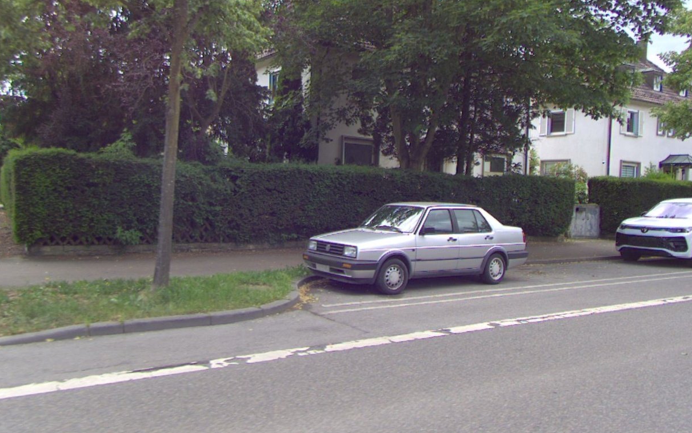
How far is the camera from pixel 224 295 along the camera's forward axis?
23.4 ft

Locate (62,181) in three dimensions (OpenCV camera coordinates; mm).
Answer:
(-5270, -627, 9882)

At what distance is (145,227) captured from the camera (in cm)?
1113

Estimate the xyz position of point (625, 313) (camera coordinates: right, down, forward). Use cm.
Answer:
(368, 123, 808)

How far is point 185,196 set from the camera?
38.8 feet

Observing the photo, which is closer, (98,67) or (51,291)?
(51,291)

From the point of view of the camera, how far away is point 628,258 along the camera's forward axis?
1503 centimetres

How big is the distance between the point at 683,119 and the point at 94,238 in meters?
20.0

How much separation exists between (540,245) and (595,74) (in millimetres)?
4617

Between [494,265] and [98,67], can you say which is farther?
[98,67]

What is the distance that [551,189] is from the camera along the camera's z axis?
59.6ft

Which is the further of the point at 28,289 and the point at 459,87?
the point at 459,87

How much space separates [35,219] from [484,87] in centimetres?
1606

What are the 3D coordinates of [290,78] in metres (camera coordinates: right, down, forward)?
(-2.07, -4.88, 20.49)

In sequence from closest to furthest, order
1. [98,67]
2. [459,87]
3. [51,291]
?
[51,291], [98,67], [459,87]

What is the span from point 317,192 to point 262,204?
145 centimetres

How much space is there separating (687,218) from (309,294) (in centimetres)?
1093

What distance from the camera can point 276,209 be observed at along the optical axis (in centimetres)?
1269

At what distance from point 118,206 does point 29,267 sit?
7.81 ft

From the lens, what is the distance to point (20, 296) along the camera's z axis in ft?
21.3

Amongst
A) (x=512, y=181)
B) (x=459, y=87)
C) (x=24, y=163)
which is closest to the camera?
(x=24, y=163)

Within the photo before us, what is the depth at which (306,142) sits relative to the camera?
20.3 metres

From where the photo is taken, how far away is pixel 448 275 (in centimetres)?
1080
